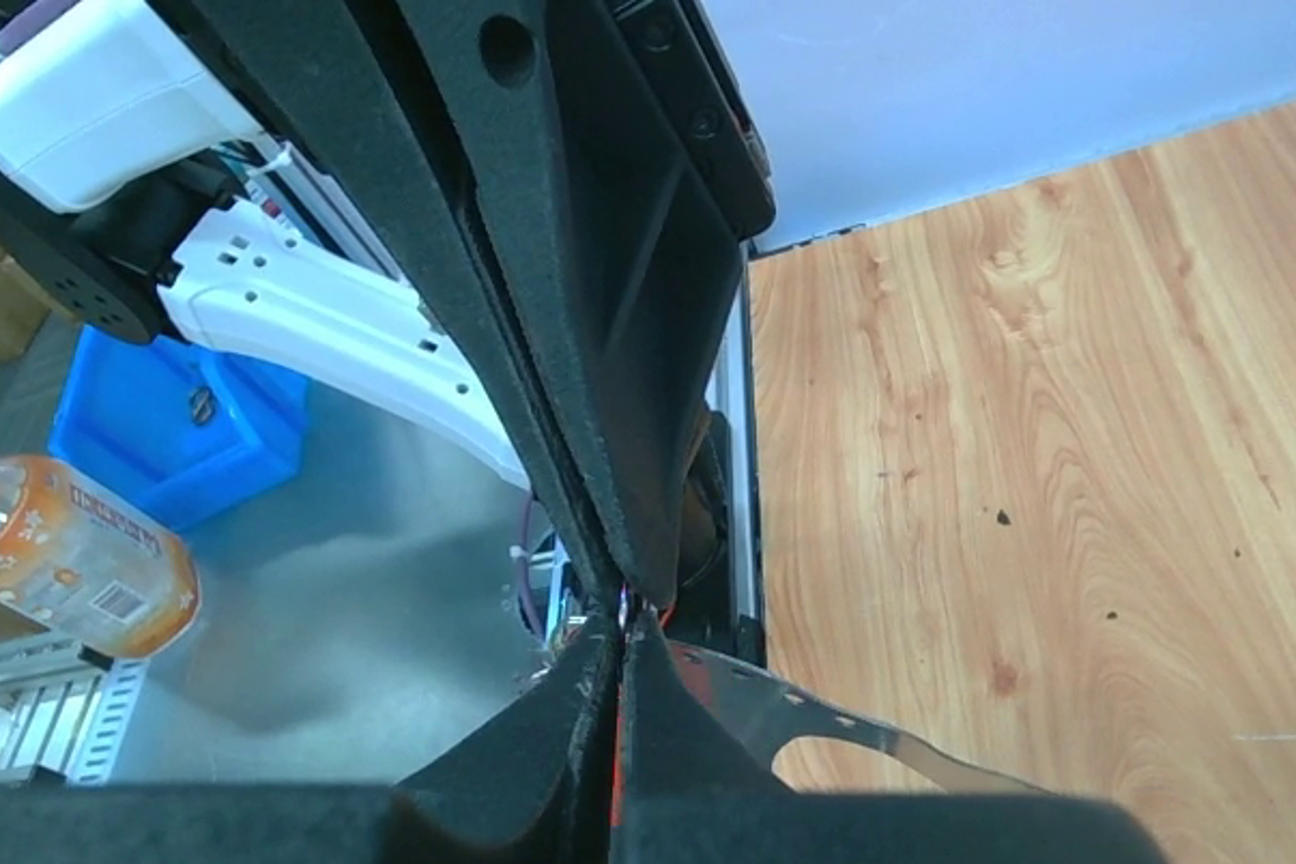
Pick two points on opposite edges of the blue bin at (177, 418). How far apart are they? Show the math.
Physical size ≈ 18.7 cm
Edge pixels: (59, 406), (299, 465)
Size in pixels = √((299 - 59)² + (465 - 406)²) = 247 px
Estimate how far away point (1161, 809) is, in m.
0.379
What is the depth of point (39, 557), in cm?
58.8
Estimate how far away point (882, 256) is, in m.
0.620
